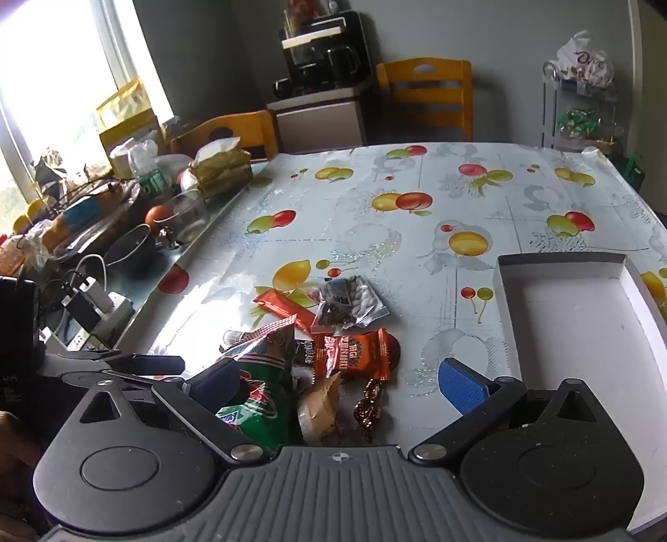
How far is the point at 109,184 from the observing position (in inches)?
22.71

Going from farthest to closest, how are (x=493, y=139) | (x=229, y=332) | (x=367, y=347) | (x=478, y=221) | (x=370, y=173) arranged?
(x=493, y=139)
(x=370, y=173)
(x=478, y=221)
(x=229, y=332)
(x=367, y=347)

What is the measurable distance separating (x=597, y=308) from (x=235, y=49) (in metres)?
1.797

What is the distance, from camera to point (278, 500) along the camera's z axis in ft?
0.140

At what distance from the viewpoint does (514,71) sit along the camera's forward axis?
1003 millimetres

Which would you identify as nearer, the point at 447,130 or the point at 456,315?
the point at 456,315

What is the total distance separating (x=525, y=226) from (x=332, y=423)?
37.7cm

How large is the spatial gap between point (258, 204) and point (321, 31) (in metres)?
1.049

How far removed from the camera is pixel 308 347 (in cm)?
31.8

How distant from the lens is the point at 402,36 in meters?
1.076

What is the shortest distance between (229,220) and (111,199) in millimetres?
363

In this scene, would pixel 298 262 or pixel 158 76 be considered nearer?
pixel 298 262

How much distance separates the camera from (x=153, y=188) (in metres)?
0.652

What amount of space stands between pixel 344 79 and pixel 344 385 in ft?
4.379

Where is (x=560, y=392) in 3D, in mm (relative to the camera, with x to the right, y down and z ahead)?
(64, 31, 70)

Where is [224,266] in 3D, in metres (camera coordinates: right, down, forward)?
(-0.189, -0.031, 0.479)

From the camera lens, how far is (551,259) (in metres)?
0.300

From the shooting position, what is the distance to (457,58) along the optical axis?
1.072 meters

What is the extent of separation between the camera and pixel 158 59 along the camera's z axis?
0.831 m

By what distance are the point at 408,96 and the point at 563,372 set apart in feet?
4.494

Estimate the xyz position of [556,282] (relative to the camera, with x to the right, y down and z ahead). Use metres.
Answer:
(0.258, -0.004, 0.306)

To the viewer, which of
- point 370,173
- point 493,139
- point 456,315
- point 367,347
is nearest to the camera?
point 367,347

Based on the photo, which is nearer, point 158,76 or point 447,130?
point 158,76
